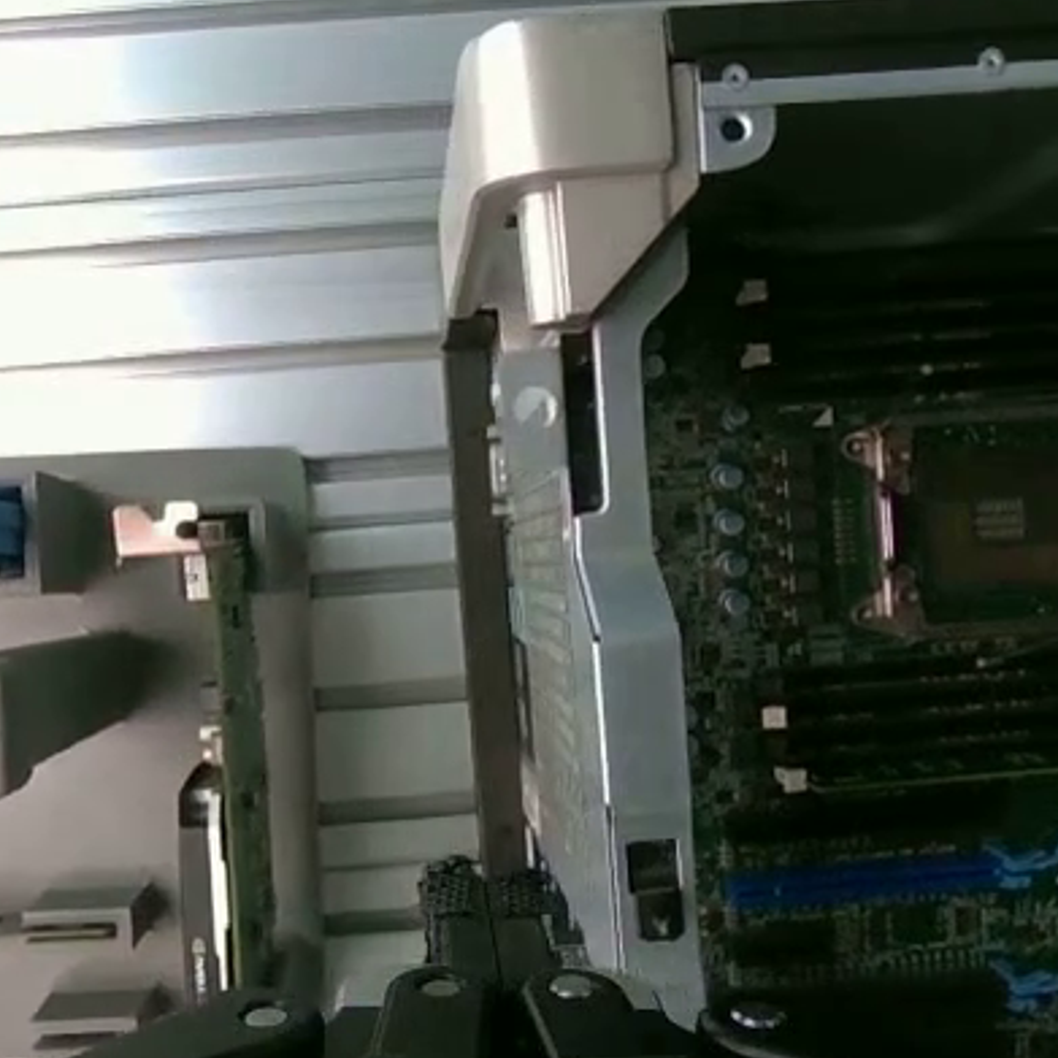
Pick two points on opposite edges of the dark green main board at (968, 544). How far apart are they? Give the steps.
Actual span ≈ 26.7 cm
Opposite edges: (968, 250), (968, 1043)
Apparent span = 1043 - 250 = 793 px
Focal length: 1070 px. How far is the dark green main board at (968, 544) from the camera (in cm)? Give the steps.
Depth = focal length * actual span / apparent span = 1070 * 26.7 / 793 = 36.0 cm
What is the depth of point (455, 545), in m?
0.369
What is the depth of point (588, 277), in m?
0.204
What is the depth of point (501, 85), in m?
0.203
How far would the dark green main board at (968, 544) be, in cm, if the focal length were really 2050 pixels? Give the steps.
Depth = focal length * actual span / apparent span = 2050 * 26.7 / 793 = 69.0 cm
